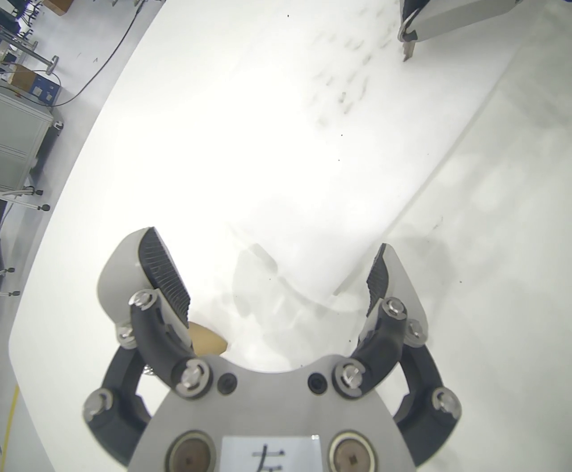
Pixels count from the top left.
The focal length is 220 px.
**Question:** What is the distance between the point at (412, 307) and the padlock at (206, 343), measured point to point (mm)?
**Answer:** Roughly 144 mm

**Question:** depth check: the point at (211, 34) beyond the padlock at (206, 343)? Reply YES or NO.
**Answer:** YES

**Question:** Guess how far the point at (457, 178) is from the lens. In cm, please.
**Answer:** Roughly 12.6 cm

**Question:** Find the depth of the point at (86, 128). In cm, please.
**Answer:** Roughly 188.1 cm

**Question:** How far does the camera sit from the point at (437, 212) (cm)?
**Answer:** Roughly 12.8 cm

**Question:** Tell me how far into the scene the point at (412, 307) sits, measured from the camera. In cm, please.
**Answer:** Roughly 8.4 cm

